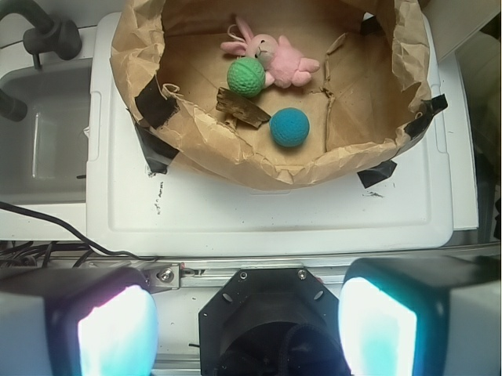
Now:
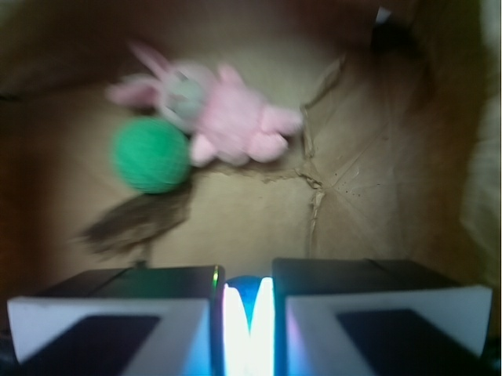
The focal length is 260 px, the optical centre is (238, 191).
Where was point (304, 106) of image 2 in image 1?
[327, 54]
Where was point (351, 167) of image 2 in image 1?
[348, 89]
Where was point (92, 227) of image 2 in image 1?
[224, 92]
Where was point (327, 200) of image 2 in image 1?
[335, 104]
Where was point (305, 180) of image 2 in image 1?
[324, 93]
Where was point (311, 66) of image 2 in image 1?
[330, 39]
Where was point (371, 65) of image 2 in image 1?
[360, 40]
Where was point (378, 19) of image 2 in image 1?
[364, 18]
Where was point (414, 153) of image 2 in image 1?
[380, 83]
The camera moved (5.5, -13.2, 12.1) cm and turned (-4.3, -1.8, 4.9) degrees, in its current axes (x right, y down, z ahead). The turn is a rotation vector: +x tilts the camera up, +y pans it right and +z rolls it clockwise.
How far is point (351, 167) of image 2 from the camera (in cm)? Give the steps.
In image 1: (348, 89)
Lens distortion: small
Corrected for the turn = (348, 89) rotated by (4.3, 1.8, -4.9) degrees = (351, 54)
Shift in y = 54 - 167 = -113 px
Pixels from centre = 54 - 191 = -137 px
Depth = (focal length × move down - pixels from centre × move ahead) / shift = (260 × (-13.2) - (-137) × 12.1) / (-113) = (-3432 - (-1657.7)) / (-113) = -1774.3 / (-113) = 15.7 cm
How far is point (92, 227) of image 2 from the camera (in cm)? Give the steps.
In image 1: (224, 92)
Lens distortion: small
Corrected for the turn = (224, 92) rotated by (4.3, 1.8, -4.9) degrees = (222, 70)
Shift in y = 70 - 227 = -157 px
Pixels from centre = 70 - 191 = -121 px
Depth = (focal length × move down - pixels from centre × move ahead) / shift = (260 × (-13.2) - (-121) × 12.1) / (-157) = (-3432 - (-1464.1)) / (-157) = -1967.9 / (-157) = 12.5 cm
